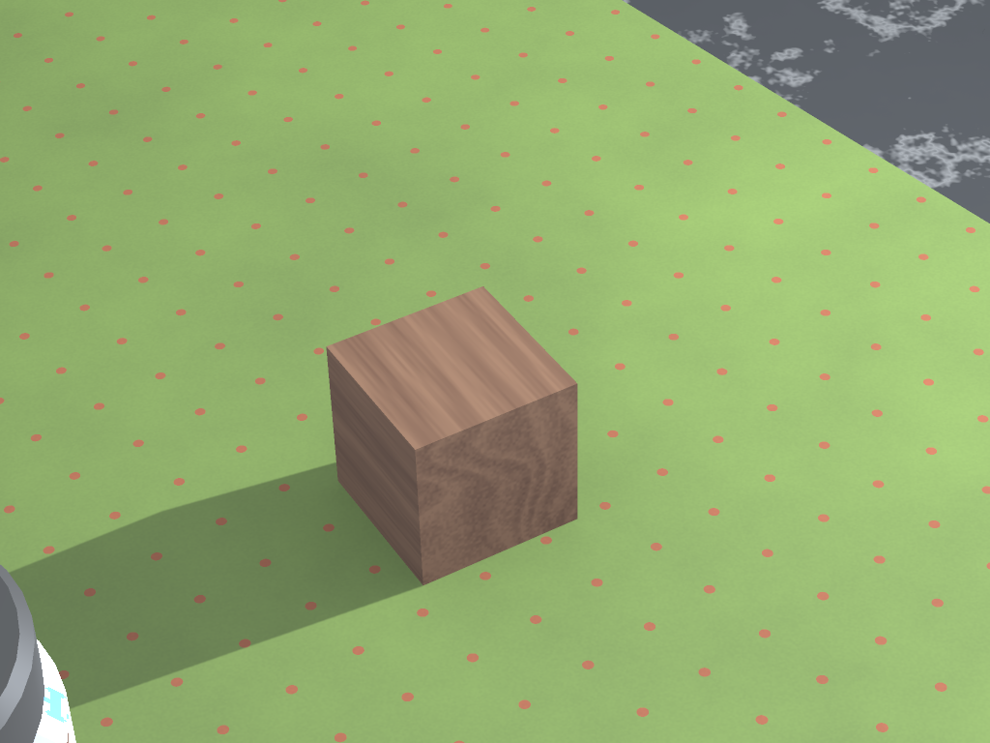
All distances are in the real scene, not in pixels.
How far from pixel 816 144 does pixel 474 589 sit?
18.2 cm

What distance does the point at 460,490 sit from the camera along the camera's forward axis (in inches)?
20.06

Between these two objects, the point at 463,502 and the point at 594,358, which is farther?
the point at 594,358

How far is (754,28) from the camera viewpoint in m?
2.080

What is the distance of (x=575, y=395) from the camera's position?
1.679 feet

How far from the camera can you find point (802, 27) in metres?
2.079

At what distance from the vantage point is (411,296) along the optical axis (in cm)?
59.6

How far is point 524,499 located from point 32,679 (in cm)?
16.7

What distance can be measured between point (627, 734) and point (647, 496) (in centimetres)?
6.9

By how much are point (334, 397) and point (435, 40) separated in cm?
18.3

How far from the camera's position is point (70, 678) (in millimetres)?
503

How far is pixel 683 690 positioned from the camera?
49.6 cm

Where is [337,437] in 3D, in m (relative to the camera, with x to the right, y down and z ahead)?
(-0.034, 0.014, 0.536)

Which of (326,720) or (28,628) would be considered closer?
(28,628)

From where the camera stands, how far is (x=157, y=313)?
1.945 feet

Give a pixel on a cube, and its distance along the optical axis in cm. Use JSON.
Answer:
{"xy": [454, 433], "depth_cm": 49.9}

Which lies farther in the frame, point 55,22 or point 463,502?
point 55,22

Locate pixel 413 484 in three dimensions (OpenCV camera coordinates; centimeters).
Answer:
(-1.7, 2.3, 50.4)
